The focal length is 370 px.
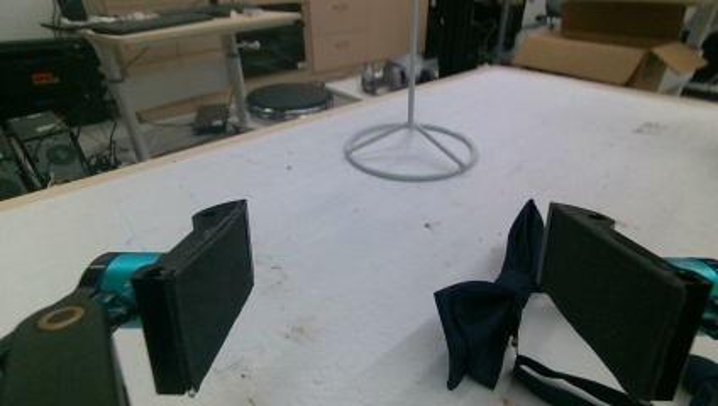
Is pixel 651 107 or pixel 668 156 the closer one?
pixel 668 156

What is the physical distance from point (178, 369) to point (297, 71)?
9.465 feet

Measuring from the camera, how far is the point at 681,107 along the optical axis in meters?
0.501

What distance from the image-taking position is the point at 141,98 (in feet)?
5.353

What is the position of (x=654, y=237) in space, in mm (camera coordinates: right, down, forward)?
(212, 25, 262)

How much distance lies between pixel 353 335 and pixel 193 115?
2500mm

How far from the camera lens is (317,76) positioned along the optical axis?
283.4 cm

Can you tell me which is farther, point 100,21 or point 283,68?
point 283,68

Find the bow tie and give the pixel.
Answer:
(486, 312)

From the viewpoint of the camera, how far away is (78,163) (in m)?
1.337

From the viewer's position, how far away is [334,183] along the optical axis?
33.8 centimetres

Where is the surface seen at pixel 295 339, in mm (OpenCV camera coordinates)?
(-34, 73, 196)

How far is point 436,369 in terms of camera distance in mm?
180

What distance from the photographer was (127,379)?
0.581 ft

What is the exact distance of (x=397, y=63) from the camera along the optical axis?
2.489m

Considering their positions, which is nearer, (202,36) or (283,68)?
(202,36)

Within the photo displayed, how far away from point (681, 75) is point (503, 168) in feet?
5.193

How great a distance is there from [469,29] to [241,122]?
1909 millimetres
